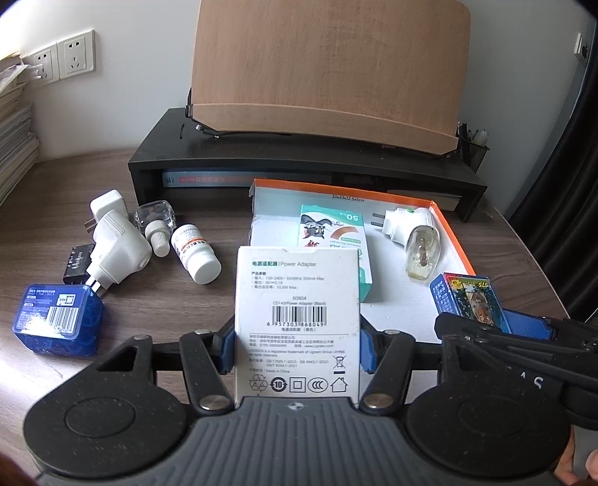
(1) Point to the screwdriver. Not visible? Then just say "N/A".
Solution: N/A
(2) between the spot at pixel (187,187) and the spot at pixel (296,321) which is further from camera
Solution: the spot at pixel (187,187)
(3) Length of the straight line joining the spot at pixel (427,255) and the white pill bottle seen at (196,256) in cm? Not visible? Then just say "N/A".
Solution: 23.5 cm
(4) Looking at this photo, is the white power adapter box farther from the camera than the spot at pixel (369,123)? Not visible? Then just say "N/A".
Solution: nope
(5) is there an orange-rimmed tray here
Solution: yep
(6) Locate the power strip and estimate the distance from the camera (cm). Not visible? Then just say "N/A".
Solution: N/A
